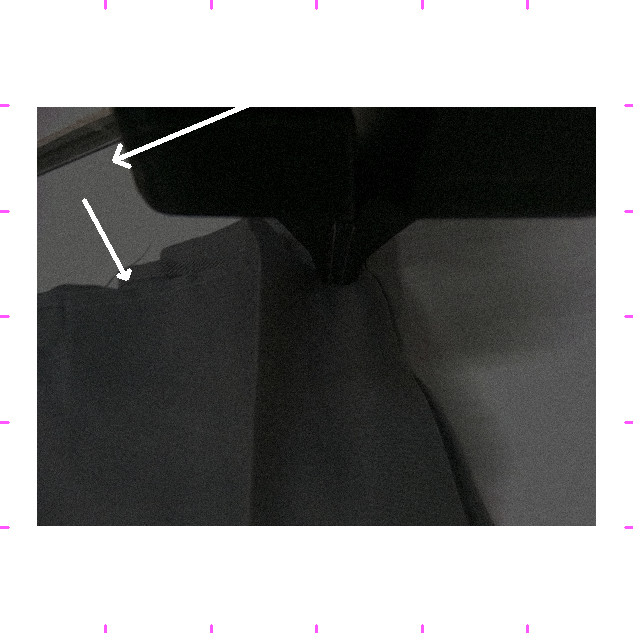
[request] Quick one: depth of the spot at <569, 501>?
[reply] I'd estimate 10.5 cm.
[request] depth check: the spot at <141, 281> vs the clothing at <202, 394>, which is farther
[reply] The spot at <141, 281>, by depth.
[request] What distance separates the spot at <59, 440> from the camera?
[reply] Approximately 18.4 cm.
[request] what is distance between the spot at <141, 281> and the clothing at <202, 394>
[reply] 8.5 cm or so.
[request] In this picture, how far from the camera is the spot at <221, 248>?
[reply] Estimated at 18.5 cm.
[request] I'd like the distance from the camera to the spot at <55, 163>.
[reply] Its depth is about 29.2 cm.
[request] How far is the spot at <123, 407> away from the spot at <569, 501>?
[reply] That's roughly 19.7 cm.
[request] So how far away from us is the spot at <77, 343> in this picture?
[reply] It's 19.9 cm away.
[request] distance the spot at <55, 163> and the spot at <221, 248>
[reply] Looks like 22.5 cm.
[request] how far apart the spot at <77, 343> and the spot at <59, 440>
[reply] 5.3 cm
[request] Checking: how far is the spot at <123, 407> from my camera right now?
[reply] Somewhere near 18.0 cm.
